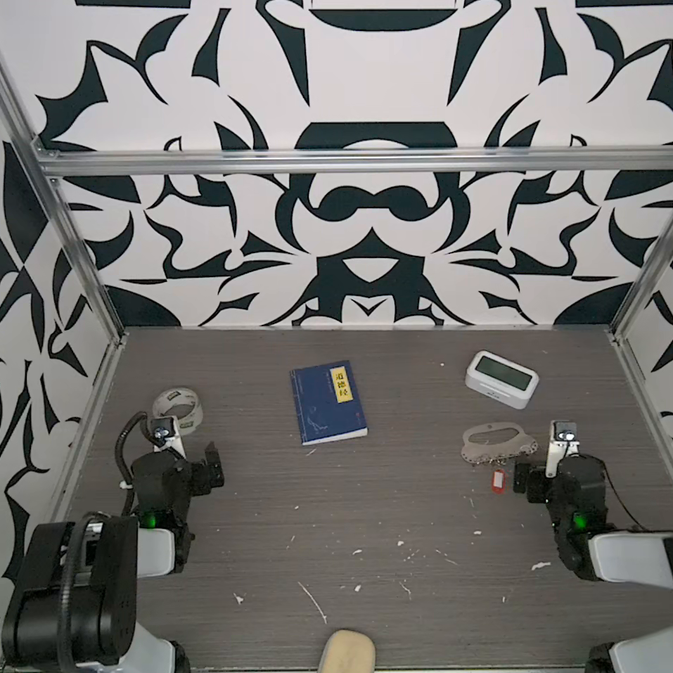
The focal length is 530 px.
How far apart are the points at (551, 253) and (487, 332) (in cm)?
21.8
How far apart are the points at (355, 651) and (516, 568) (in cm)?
30.5
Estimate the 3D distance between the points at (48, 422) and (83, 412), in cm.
12.9
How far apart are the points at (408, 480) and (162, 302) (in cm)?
68.3
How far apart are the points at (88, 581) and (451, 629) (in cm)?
56.8
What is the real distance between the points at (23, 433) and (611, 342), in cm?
123.4
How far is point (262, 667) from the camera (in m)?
0.795
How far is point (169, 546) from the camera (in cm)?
68.0
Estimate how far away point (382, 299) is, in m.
1.216
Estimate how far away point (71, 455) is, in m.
1.083
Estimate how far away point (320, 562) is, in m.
0.892
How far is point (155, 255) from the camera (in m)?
1.117
